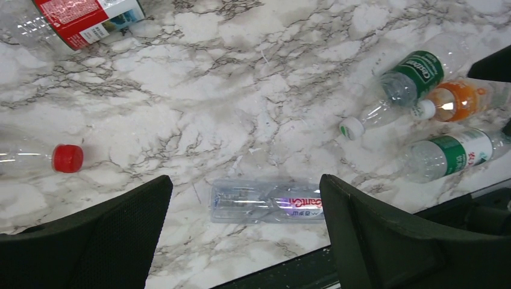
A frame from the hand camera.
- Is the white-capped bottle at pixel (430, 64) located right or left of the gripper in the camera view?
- Right.
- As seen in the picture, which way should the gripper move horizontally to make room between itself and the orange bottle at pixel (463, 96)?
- Left.
